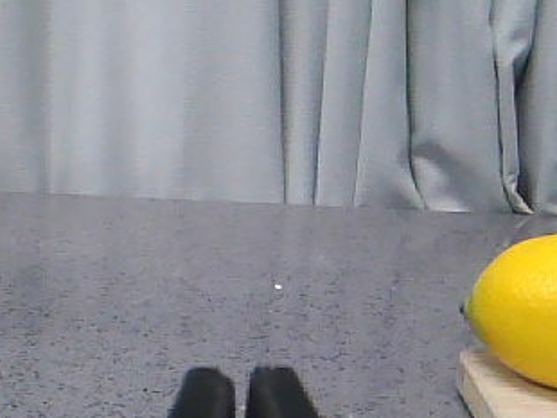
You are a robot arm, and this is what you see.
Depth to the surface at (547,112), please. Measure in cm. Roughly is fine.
about 72 cm
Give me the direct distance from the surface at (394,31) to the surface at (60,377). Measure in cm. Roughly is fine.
about 41 cm
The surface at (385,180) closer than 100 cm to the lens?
yes
